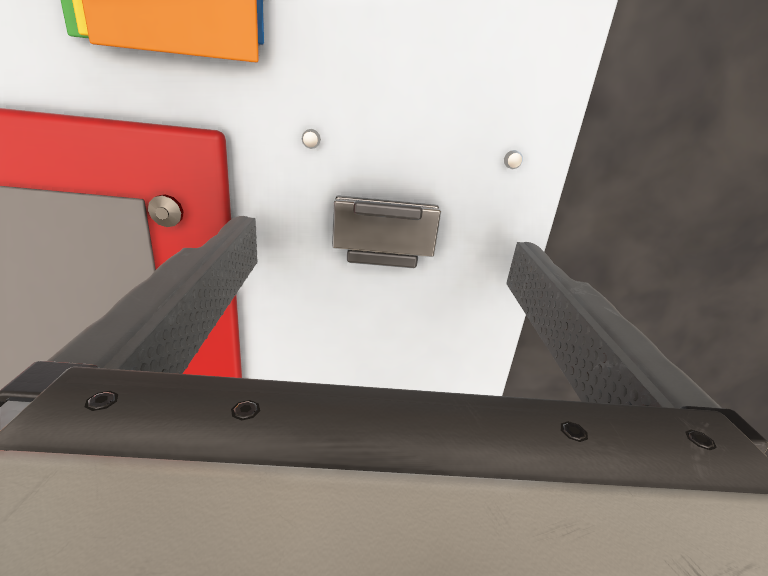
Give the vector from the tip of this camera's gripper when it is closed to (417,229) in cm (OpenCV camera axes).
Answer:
(1.6, -1.2, 0.1)

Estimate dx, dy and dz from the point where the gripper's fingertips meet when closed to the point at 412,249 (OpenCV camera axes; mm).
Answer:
(14, -2, 6)

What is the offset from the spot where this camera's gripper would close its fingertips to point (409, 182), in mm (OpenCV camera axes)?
(12, -36, 2)

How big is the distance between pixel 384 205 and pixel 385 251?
0.085ft

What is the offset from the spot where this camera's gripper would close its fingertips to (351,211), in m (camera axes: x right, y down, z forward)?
(-0.017, -0.020, -0.003)

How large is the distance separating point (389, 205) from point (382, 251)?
26mm

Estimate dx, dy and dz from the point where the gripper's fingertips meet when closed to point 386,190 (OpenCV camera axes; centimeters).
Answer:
(0.0, -3.2, 0.3)

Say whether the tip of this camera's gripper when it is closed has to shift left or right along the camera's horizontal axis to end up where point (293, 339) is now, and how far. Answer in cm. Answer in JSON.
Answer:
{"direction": "left", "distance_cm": 5.6}

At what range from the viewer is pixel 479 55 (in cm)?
18.4

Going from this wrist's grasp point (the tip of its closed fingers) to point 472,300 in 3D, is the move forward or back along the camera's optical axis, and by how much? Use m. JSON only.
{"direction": "forward", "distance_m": 0.033}

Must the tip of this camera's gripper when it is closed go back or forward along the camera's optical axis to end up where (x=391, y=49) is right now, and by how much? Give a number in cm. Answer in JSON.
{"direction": "back", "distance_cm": 2.5}

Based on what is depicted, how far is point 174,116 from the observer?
7.63 inches

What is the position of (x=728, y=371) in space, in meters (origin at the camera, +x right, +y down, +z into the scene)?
(0.231, 0.056, 0.275)

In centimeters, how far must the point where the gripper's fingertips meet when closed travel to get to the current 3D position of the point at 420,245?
1.9

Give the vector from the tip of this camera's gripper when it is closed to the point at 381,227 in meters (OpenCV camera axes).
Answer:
(-0.002, -0.012, 0.001)

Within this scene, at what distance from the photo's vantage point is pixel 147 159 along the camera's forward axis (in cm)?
19.5

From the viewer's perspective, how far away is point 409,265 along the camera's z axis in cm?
21.9

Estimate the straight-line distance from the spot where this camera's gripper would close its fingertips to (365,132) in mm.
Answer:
59

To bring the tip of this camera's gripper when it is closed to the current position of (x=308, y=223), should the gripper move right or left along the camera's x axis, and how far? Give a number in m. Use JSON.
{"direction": "left", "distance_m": 0.041}

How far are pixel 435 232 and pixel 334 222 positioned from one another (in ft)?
0.169
